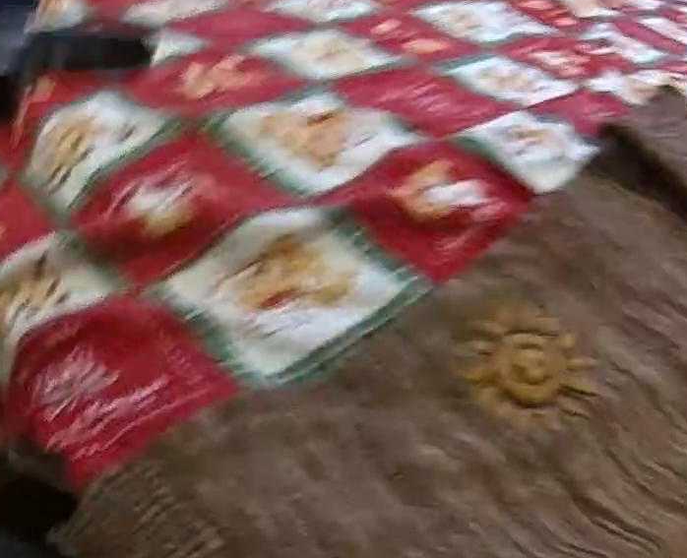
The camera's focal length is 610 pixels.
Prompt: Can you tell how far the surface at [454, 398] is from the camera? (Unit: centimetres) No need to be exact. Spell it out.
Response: Twenty-two centimetres.

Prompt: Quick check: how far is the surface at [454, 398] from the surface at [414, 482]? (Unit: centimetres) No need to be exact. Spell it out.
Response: Four centimetres.

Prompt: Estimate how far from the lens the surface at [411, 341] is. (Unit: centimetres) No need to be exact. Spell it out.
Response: Twenty-four centimetres.

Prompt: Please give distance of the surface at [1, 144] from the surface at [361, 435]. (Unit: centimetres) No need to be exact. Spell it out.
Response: Thirty-one centimetres.

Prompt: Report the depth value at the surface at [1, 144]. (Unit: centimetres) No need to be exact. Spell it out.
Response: Thirty-five centimetres.

